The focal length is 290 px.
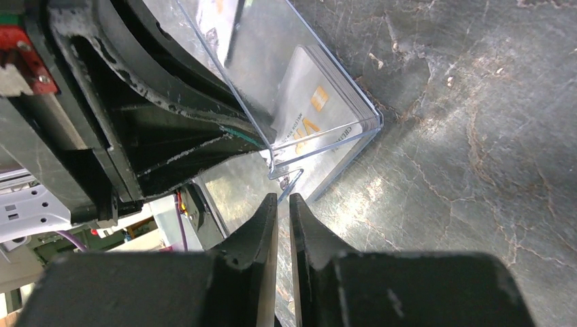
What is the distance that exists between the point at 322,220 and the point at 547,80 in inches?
5.50

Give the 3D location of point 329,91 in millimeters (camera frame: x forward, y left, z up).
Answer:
(140, -20, 35)

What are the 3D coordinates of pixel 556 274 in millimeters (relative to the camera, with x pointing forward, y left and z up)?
(97, -90, -36)

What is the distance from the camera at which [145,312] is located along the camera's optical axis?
3.0cm

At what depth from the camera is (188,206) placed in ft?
1.561

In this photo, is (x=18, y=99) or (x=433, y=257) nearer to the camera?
(x=433, y=257)

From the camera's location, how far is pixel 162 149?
0.138 metres

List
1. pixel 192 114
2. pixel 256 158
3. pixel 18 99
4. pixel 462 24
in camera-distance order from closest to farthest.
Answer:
pixel 18 99, pixel 462 24, pixel 192 114, pixel 256 158

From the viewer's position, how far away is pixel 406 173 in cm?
13.4

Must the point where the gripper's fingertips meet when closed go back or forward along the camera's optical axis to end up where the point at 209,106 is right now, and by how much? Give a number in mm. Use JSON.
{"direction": "back", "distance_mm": 20}

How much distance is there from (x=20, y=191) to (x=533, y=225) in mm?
459

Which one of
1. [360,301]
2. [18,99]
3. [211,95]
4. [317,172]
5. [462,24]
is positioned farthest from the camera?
[317,172]

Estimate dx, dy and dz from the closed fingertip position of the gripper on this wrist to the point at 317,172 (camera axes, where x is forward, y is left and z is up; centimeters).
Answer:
(2.8, -1.9, 1.2)

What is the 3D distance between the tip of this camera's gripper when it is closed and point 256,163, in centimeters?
11.0

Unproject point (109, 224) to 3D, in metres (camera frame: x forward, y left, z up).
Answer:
(0.131, 0.080, -0.027)

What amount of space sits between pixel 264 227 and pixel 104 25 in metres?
0.073

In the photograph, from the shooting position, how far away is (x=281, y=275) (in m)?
0.280

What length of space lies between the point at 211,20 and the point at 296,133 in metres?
0.140

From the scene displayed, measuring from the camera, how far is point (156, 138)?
0.135m

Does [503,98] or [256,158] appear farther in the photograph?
[256,158]

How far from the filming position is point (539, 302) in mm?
104

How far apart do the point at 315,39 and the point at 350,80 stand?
3.3 cm

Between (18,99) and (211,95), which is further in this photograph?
(211,95)

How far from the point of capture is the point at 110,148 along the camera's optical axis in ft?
0.355

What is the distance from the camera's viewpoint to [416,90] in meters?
0.118

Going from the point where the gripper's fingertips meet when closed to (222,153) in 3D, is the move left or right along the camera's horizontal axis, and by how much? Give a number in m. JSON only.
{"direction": "left", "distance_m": 0.035}

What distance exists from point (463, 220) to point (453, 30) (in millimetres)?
72
